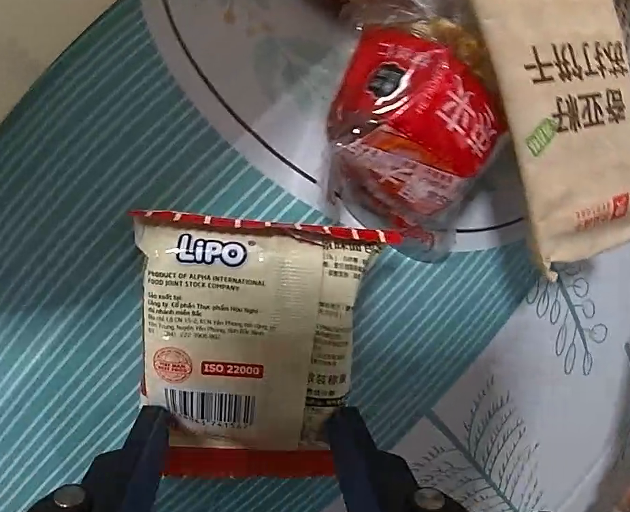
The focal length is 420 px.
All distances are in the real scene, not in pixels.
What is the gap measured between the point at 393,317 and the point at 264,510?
7.5 centimetres

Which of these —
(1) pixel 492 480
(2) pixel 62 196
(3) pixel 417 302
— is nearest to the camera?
(2) pixel 62 196

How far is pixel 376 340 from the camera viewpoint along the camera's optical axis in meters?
0.124

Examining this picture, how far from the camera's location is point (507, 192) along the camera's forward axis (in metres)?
0.135

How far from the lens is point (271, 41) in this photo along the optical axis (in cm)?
10.8

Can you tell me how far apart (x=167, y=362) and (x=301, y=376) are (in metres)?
0.036

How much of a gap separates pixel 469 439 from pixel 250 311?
0.099 meters

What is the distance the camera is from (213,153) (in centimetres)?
10.6

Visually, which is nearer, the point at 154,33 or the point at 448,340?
the point at 154,33

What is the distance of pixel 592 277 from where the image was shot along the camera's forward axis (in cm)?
15.5

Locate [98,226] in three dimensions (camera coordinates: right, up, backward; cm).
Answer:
(-5.5, 0.9, -9.8)

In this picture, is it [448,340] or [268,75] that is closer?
[268,75]

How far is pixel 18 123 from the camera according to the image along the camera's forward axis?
88 mm

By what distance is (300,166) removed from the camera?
113 mm

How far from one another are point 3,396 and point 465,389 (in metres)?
0.150

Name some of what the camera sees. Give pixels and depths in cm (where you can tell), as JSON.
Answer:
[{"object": "tall tan paper-look packet", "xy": [560, 76]}, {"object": "cream-and-red biscuit packet", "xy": [246, 329], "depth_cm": 10.6}, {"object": "red packet", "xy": [416, 125]}]

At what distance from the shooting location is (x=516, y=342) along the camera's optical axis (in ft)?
0.466

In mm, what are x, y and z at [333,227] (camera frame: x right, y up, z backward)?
(5, 8, -111)
